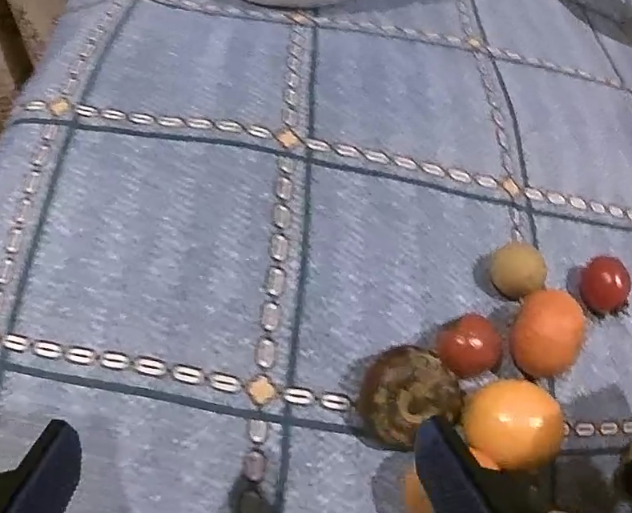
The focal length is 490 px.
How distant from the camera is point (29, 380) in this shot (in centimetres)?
18.0

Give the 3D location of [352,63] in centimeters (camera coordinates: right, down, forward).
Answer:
(2.6, -12.3, 29.9)

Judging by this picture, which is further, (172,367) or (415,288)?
(415,288)

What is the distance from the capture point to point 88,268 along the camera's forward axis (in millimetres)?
207

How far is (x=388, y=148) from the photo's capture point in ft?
0.873

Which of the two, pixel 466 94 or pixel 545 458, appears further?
pixel 466 94

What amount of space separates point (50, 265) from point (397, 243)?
0.166 meters

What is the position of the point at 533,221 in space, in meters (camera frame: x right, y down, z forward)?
(0.123, -0.021, 0.257)

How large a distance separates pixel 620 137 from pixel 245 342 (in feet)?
0.968

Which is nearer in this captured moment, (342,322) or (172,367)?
(172,367)

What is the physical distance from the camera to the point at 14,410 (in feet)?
0.566

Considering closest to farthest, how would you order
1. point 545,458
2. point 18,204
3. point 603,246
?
1. point 545,458
2. point 18,204
3. point 603,246

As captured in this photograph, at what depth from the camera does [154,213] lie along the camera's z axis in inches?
8.84

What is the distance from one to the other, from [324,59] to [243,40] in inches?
2.12

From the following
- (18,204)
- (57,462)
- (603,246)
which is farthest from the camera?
(603,246)

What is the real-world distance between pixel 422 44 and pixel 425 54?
12mm

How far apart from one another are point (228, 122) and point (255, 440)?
0.534 feet

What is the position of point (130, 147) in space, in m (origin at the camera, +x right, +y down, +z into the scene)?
(-0.094, -0.058, 0.238)

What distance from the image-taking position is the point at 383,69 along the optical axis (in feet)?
0.981

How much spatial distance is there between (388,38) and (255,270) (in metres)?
0.202

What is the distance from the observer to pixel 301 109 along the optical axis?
0.270 meters

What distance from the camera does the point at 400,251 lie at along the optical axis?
0.779 feet

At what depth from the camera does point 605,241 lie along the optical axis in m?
0.258
